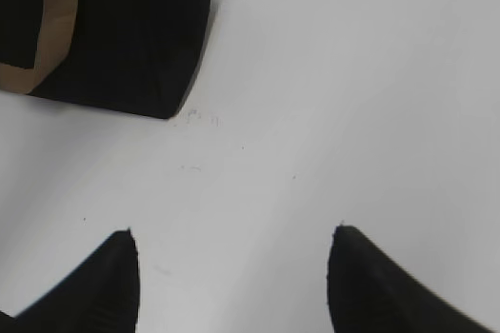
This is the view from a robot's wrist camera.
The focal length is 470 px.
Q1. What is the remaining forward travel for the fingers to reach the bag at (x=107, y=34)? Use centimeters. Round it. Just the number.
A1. 30

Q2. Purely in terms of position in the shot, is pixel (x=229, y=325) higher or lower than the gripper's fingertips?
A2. lower

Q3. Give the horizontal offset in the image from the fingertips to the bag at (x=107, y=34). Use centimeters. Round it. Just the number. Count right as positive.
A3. -10

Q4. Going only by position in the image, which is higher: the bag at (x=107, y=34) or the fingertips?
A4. the bag at (x=107, y=34)

